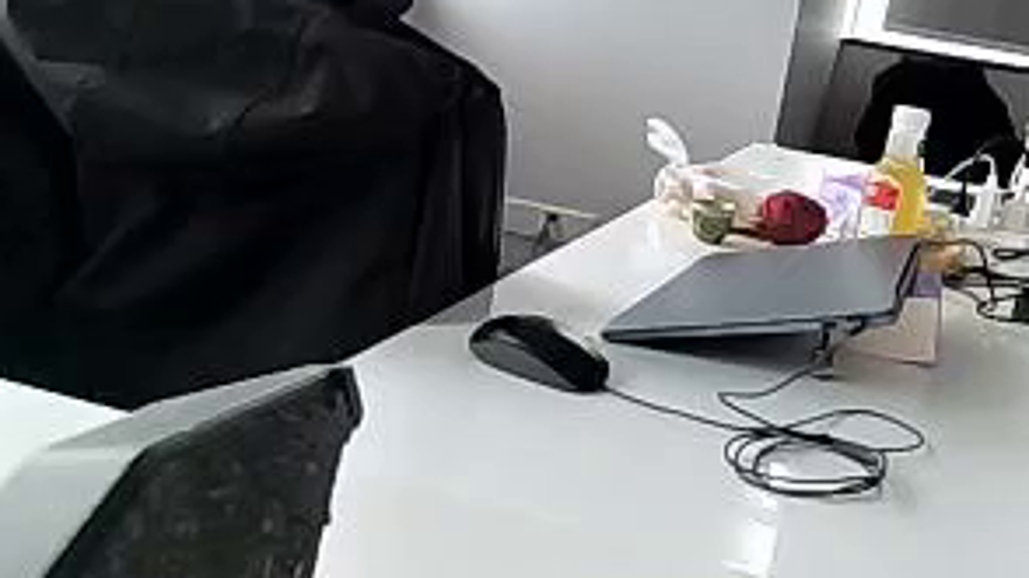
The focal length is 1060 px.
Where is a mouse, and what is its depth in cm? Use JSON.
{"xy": [533, 348], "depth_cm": 74.3}
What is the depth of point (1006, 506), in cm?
67.3
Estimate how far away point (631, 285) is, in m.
1.020
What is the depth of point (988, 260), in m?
1.338
